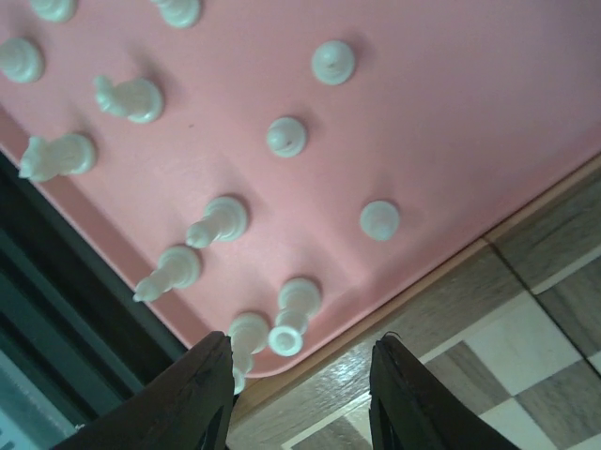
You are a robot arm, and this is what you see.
For my depth test, please say which of pixel (15, 379) and pixel (560, 342) is the farther object. Reply in plain English.
Answer:
Looking at pixel (15, 379) and pixel (560, 342), the one further back is pixel (15, 379).
Which has the larger distance to the camera, pixel (315, 138) or pixel (83, 272)? Reply in plain English.
Answer:
From the camera's viewpoint, the farther of pixel (315, 138) and pixel (83, 272) is pixel (83, 272).
Pixel (85, 272) or pixel (360, 217), which one's closer? Reply in plain English.
Answer:
Between pixel (360, 217) and pixel (85, 272), the one that comes first in depth is pixel (360, 217).
Give the 3D distance separating pixel (161, 169) and pixel (83, 272). Roughly is fine. Reply in plain English.
Answer:
The estimated distance from pixel (83, 272) to pixel (161, 169) is 3 inches.
